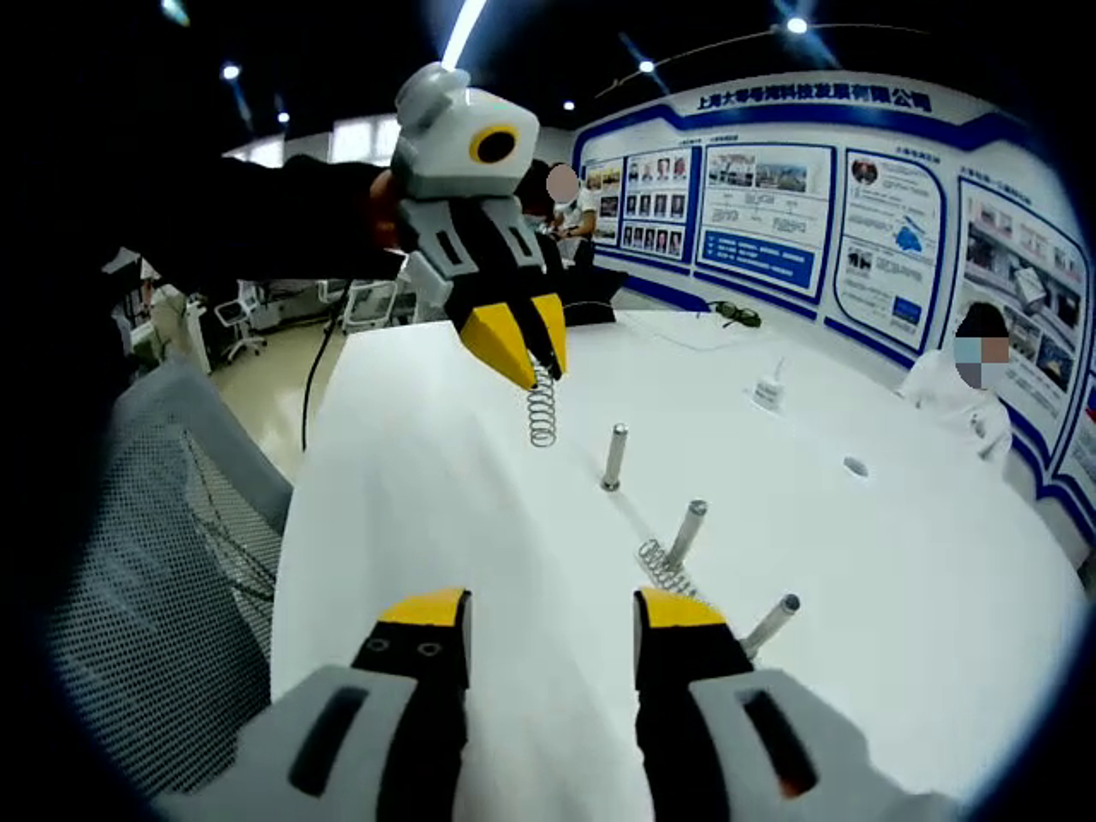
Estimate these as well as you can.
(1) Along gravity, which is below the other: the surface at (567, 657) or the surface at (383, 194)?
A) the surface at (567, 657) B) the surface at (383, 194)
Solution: A
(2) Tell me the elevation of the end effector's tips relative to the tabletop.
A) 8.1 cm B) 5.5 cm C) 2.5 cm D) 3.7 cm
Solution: A
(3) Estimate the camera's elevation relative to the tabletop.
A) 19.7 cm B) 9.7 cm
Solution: A
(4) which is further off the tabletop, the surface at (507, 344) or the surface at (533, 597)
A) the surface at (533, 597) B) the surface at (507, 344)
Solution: B
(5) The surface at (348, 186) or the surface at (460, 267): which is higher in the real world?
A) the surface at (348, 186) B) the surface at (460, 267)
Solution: A
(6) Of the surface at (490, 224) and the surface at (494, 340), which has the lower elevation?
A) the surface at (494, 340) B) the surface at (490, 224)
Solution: A
